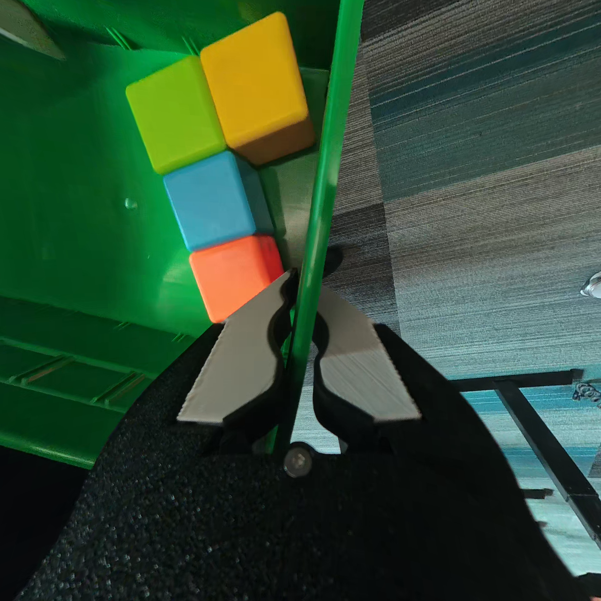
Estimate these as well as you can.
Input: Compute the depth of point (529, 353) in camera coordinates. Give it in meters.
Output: 1.153 meters
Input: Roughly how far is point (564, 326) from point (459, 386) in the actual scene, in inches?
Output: 19.7 inches
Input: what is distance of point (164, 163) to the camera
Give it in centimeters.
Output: 12.5 centimeters
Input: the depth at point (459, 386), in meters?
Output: 1.284 meters
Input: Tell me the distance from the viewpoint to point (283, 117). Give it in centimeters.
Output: 11.2 centimeters
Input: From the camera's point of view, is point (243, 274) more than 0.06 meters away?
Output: yes
